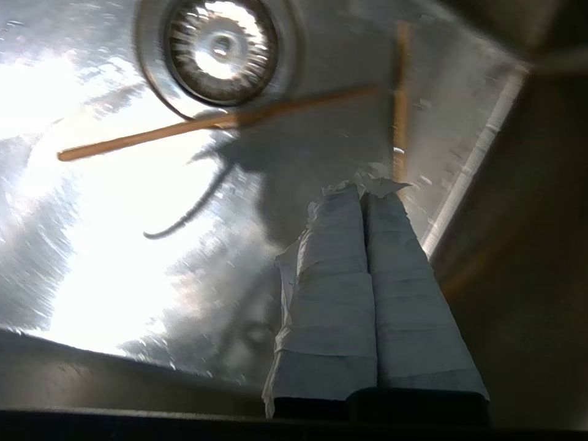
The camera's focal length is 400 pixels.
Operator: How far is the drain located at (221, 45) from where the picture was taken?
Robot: ~11.8 in
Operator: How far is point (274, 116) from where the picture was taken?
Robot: ~12.4 in
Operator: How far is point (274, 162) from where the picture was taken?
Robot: ~12.7 in
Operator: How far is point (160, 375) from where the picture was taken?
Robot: ~13.0 in
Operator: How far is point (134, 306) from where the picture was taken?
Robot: ~12.8 in
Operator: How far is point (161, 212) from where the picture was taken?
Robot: ~12.4 in
